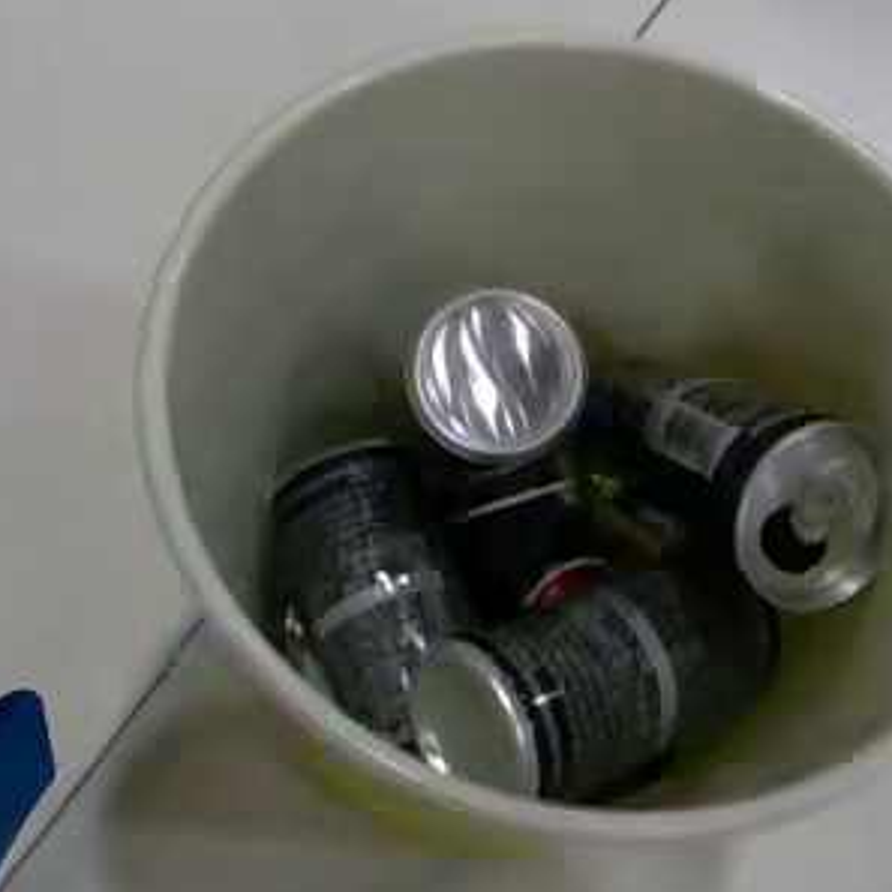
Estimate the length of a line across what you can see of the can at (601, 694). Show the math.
Actual size ≈ 4.7 cm
Opposite edges: (567, 606), (634, 779)
Size in the image = √((634 - 567)² + (779 - 606)²) = 186 px
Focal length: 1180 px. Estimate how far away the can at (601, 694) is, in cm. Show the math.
Distance from the camera = focal length × actual size / size in the image = 1180 × 4.7 / 186 = 29.8 cm
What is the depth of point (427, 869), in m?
0.42
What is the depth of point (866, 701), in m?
0.28
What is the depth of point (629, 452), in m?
0.36
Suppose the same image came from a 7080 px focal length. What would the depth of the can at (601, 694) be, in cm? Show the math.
Distance from the camera = focal length × actual size / size in the image = 7080 × 4.7 / 186 = 178.9 cm
